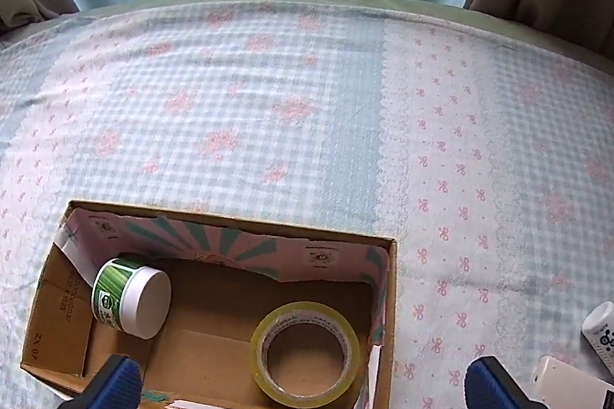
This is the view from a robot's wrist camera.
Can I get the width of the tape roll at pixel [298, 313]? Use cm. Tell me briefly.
It measures about 9.4 centimeters.

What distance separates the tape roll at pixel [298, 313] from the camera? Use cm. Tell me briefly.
Maybe 34.3 centimeters.

